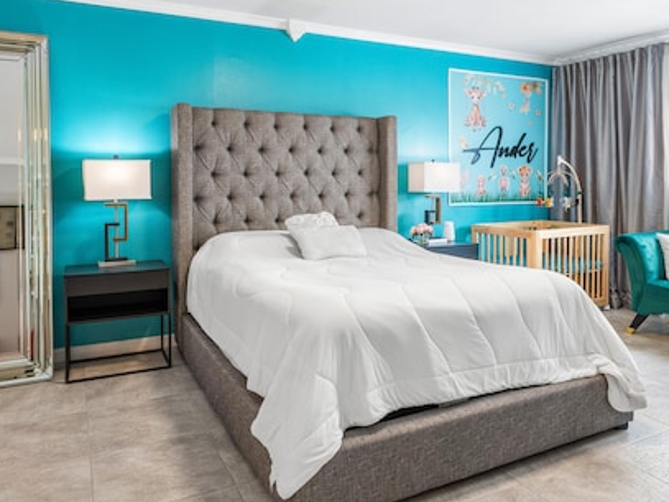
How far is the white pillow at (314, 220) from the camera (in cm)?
342.8
